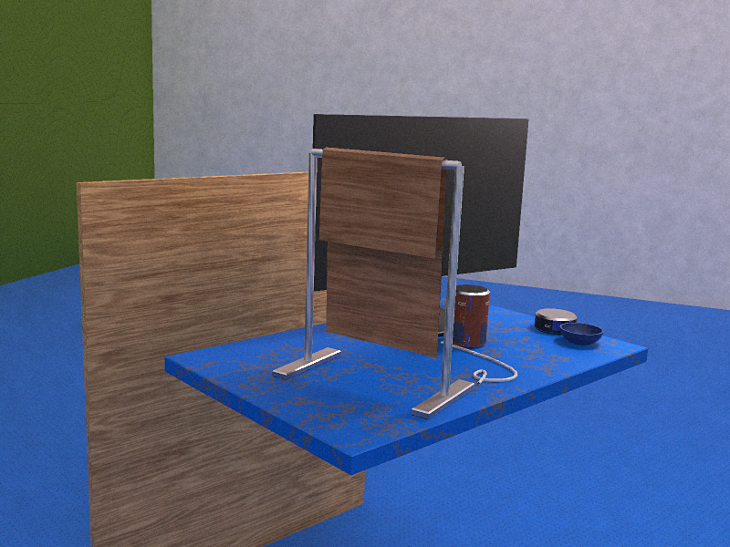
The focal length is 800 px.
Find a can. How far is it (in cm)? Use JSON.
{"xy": [471, 315], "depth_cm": 151.2}
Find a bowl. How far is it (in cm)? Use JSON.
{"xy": [581, 333], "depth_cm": 162.5}
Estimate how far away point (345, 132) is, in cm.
147.0
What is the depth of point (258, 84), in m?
5.445
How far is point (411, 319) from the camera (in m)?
1.282
